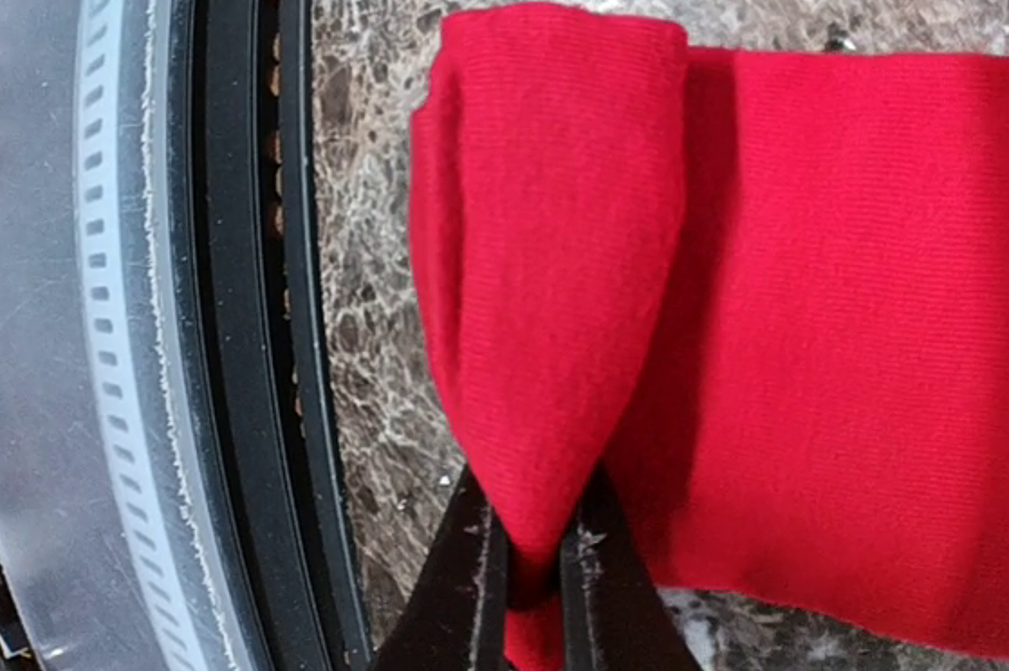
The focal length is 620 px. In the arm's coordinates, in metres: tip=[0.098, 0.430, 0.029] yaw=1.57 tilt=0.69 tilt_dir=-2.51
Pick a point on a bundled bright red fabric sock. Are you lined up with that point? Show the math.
Bundled bright red fabric sock: at (809, 291)
Spot straight below the gripper: (585, 450)
Error right in the picture ≈ 0.033 m
Error up in the picture ≈ 0.028 m
Picture right, in the arm's axes = (cos(yaw), sin(yaw)) = (cos(1.57), sin(1.57)) = (0.001, 1.000)
Picture up, in the arm's axes = (-sin(yaw), cos(yaw)) = (-1.000, 0.001)
Move = error right · picture right + error up · picture up = 0.033 · (0.001, 1.000) + 0.028 · (-1.000, 0.001) = (-0.028, 0.033) m
Goal = tip + move = (0.098, 0.430) + (-0.028, 0.033) = (0.070, 0.463) m
Length of the move = √((-0.028)² + 0.033²) = 0.043 m
Lined up (within 0.02 m)? 0.043 ≥ 0.02, so no
